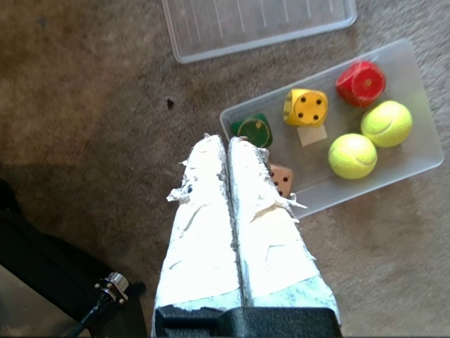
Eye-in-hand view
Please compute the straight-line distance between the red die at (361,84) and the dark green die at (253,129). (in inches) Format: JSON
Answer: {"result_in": 6.4}
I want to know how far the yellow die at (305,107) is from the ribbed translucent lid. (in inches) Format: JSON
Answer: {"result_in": 6.6}
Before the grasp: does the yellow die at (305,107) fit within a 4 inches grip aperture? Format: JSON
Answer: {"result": true}
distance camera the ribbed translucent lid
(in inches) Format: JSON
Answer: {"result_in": 19.9}
